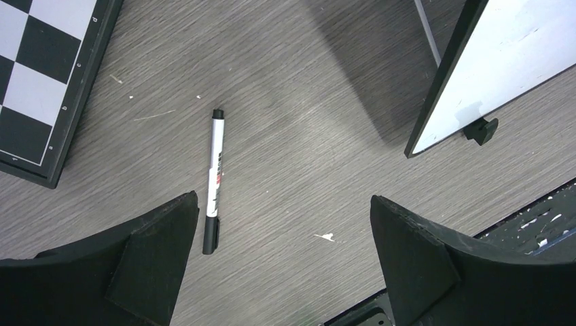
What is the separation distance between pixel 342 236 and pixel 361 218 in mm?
28

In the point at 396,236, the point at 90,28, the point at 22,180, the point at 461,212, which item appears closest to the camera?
the point at 396,236

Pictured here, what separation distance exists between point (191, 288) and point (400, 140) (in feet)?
0.870

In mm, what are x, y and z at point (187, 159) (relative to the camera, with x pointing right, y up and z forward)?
(-93, 5, 270)

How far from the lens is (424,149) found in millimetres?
265

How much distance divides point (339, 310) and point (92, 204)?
0.288 metres

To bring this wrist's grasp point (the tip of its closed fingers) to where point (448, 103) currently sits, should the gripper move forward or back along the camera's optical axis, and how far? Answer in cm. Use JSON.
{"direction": "forward", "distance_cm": 3.4}

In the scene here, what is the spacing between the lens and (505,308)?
5.8 centimetres

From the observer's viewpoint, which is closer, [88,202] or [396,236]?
[396,236]

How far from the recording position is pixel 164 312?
109mm

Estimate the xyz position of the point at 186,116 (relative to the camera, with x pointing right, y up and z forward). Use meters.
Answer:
(-0.089, 0.043, 0.259)

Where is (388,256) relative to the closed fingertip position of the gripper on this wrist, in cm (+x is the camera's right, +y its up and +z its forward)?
(4.5, -2.0, -2.8)

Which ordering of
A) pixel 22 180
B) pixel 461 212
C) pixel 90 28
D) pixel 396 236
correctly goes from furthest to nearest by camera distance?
pixel 461 212 → pixel 22 180 → pixel 90 28 → pixel 396 236

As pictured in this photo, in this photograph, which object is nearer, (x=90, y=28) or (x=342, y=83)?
(x=90, y=28)

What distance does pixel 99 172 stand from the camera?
263 mm

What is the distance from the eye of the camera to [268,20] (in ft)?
0.800

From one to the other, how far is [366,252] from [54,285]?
30.5 cm

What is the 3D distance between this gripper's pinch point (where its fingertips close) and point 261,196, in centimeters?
14.2

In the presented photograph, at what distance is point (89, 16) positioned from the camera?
0.692ft

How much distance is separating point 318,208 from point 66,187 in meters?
0.237

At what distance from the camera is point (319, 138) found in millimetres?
279

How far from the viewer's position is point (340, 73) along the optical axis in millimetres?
264

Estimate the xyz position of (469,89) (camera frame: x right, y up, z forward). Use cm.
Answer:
(11.4, 4.7, 18.3)

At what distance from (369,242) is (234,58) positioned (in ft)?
0.763

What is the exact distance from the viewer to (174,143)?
0.264m

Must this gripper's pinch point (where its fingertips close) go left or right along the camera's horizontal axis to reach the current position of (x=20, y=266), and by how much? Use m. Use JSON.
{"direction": "left", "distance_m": 0.045}

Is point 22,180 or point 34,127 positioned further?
point 22,180
